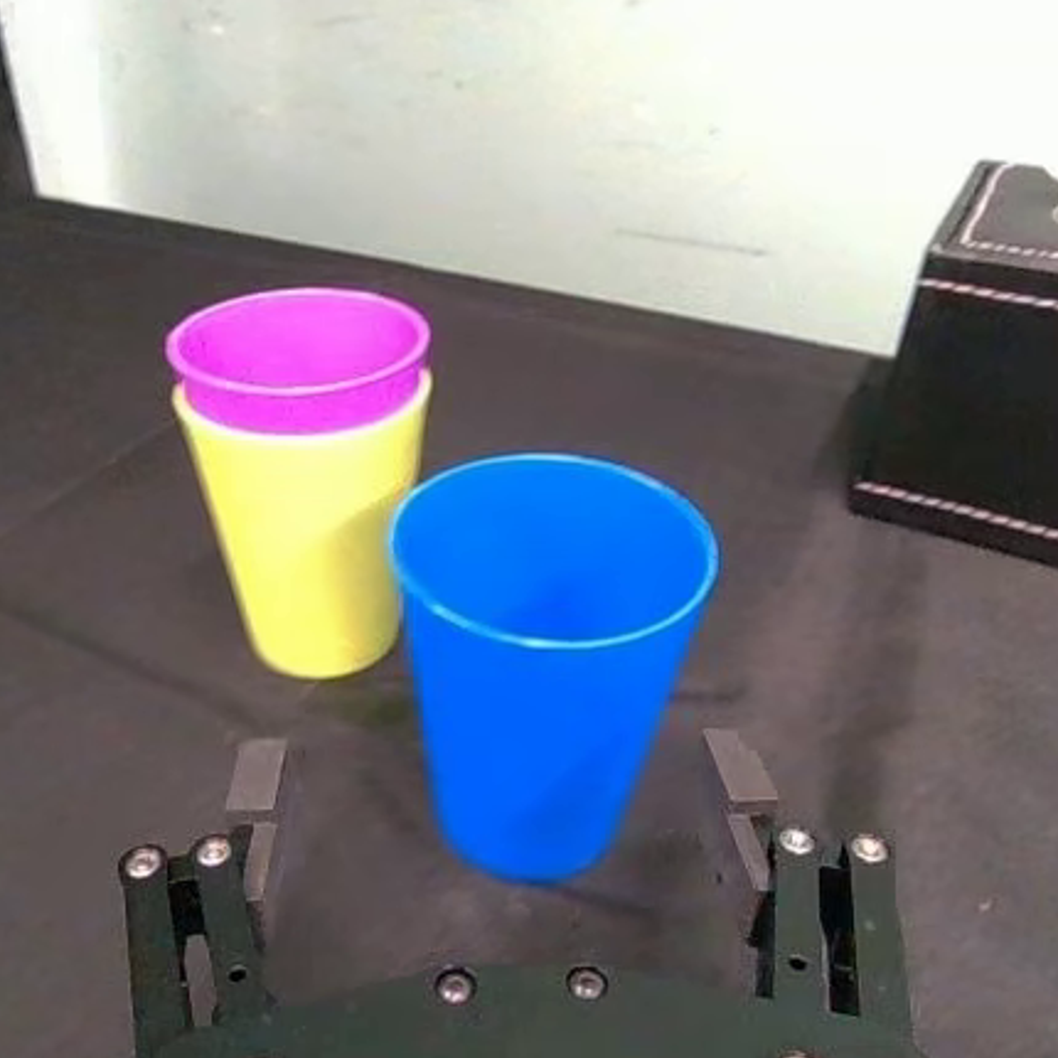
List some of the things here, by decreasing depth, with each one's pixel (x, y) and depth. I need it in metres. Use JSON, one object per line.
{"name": "pink plastic cup", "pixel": [294, 360], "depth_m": 0.269}
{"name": "yellow plastic cup", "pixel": [301, 522], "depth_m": 0.235}
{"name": "blue plastic cup", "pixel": [554, 604], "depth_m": 0.231}

